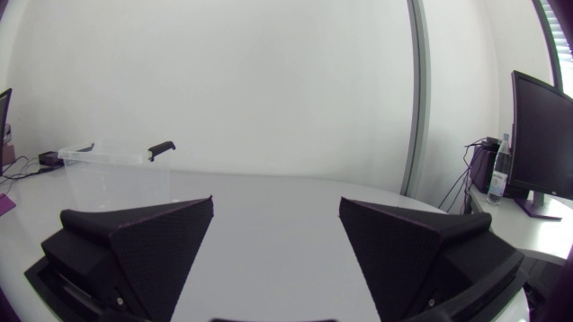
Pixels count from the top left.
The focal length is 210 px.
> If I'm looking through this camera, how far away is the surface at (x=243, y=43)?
Roughly 679 millimetres
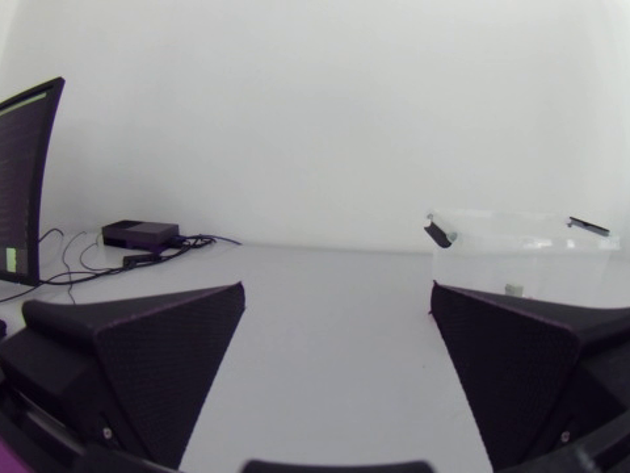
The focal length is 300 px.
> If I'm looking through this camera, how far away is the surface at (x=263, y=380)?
Roughly 323 millimetres
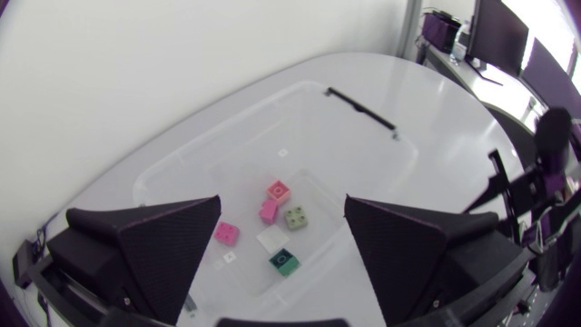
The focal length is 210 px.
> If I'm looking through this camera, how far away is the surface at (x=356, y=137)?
Roughly 270 millimetres
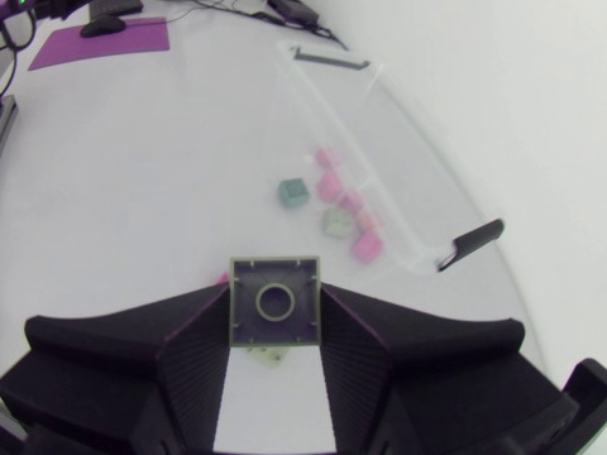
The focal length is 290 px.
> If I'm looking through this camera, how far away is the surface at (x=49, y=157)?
Roughly 278 millimetres
